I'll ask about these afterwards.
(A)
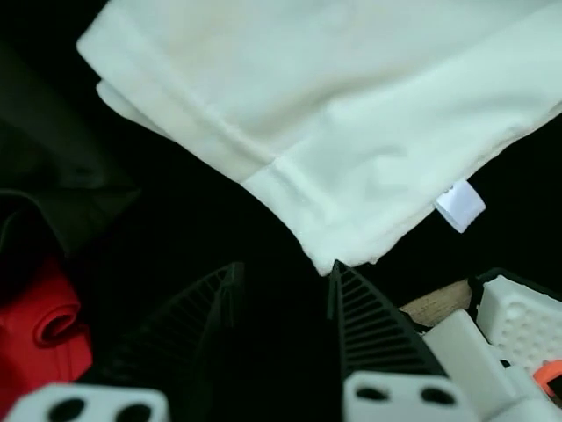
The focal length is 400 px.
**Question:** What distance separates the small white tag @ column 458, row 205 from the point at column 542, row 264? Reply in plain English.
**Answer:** Straight line: 2 inches.

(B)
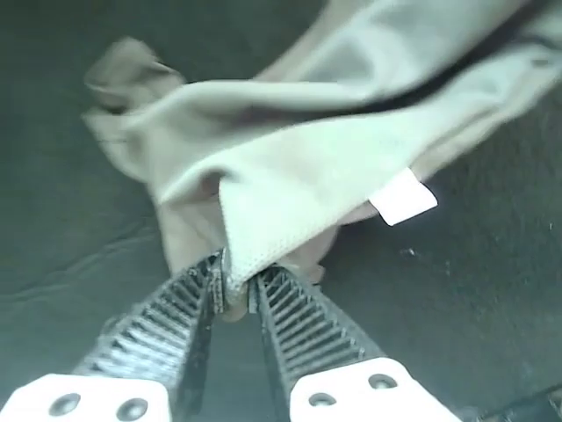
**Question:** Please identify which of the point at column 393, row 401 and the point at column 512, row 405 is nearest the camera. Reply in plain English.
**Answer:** I'd say the point at column 393, row 401.

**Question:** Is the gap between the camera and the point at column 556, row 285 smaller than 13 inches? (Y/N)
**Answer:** Y

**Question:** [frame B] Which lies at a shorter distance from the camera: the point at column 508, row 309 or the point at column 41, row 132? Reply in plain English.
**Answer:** That would be the point at column 508, row 309.

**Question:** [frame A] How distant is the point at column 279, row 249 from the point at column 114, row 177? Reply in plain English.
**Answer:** That's roughly 3 inches.

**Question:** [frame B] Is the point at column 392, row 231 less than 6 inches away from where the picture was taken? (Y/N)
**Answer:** N

